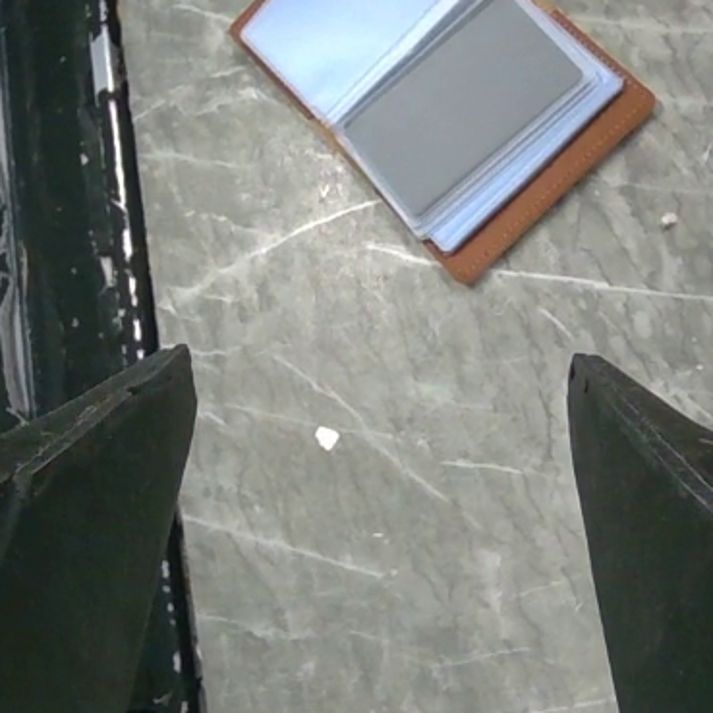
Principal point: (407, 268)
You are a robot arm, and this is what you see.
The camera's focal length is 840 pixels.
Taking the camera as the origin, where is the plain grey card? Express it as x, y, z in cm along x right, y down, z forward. [3.1, -7.5, 33.3]
